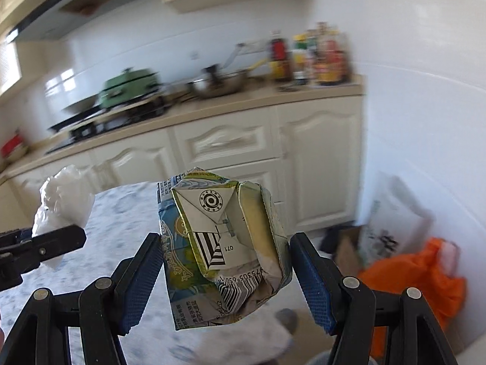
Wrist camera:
the white bag at (398,225) compared to the bar wrapper, nearer: the bar wrapper
